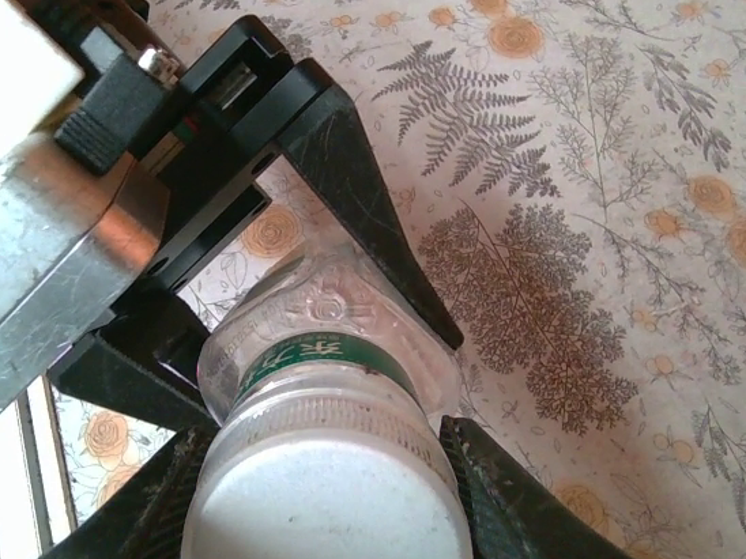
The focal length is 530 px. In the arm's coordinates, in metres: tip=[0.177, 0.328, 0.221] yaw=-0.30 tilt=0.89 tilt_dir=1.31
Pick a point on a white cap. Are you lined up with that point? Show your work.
White cap: at (331, 520)
Going straight down, the gripper lands at: (323, 448)
Gap right in the picture ≈ 0.003 m
Gap up in the picture ≈ -0.012 m
Picture right, in the arm's axes = (cos(yaw), sin(yaw)) = (cos(-0.30), sin(-0.30)) = (0.955, -0.296)
Picture up, in the arm's axes = (-sin(yaw), cos(yaw)) = (0.296, 0.955)
Move = gap right · picture right + gap up · picture up = 0.003 · (0.955, -0.296) + (-0.012) · (0.296, 0.955) = (-0.001, -0.012) m
New position = tip + move = (0.177, 0.328) + (-0.001, -0.012) = (0.176, 0.316) m
Distance to move = √((-0.001)² + (-0.012)²) = 0.012 m
Lined up (within 0.02 m)? 0.012 < 0.02, so yes
